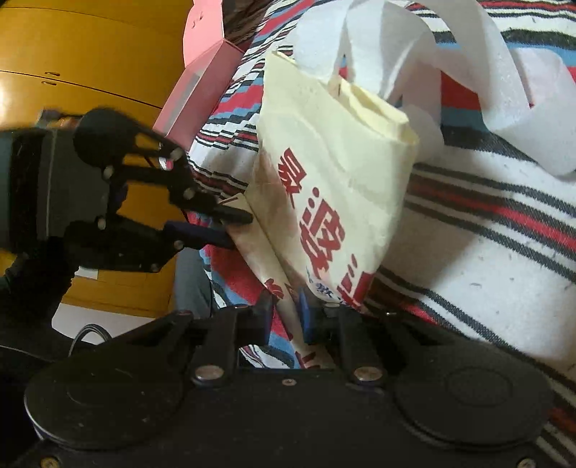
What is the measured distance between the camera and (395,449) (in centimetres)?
3.3

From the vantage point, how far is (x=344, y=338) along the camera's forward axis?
0.235 feet

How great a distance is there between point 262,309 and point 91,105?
1890 mm

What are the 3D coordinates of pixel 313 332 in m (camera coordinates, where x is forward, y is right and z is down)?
(0.093, 0.009, 0.036)

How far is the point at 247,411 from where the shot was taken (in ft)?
0.14

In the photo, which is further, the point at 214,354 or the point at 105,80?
the point at 105,80

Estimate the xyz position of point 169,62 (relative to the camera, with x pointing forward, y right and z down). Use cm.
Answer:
(131.9, -77.2, -109.8)

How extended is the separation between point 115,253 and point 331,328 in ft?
0.50

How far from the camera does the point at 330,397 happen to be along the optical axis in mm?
48

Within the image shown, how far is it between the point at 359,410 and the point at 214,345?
41mm

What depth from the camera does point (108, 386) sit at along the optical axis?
0.139ft

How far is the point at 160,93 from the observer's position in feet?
4.56

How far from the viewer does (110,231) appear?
0.495 feet

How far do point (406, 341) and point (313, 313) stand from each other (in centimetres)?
4.2

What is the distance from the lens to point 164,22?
116.8cm

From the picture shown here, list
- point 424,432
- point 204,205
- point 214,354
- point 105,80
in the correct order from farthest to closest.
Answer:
1. point 105,80
2. point 204,205
3. point 214,354
4. point 424,432

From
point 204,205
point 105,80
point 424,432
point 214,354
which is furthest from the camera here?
point 105,80

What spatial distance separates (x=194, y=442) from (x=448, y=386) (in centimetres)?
5.3

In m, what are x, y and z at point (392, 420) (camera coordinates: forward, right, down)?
(0.040, 0.020, 0.036)

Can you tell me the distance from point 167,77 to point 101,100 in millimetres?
465

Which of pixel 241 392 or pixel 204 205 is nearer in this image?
pixel 241 392

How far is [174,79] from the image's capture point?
4.557 feet

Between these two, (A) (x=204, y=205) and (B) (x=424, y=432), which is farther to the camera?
(A) (x=204, y=205)
